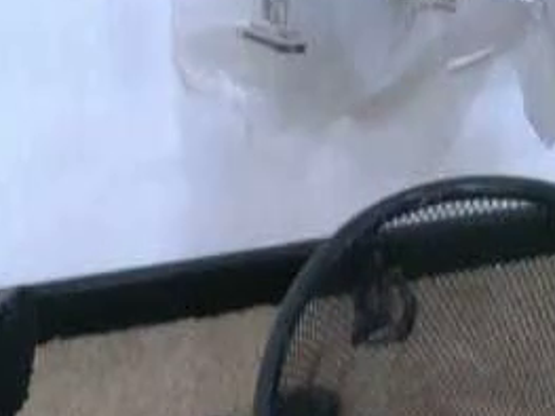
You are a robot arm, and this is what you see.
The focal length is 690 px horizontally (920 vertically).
The surface at (378, 284) is how far from the camera? Tell me briefly.
=> Close to 324 mm.
Which is at a greater distance from the camera, the surface at (473, 309) or the surface at (235, 357)? Tell me briefly.
=> Probably the surface at (235, 357).
Less than 1400 mm from the camera: is that where the surface at (209, 210) is? Return a boolean.
=> true
Find the distance between the surface at (378, 284) and the surface at (342, 338). Tell me briefly.
=> 26 mm
From the camera, how far is the surface at (539, 250)? Answer in a sentence.
=> I'd estimate 331 mm.
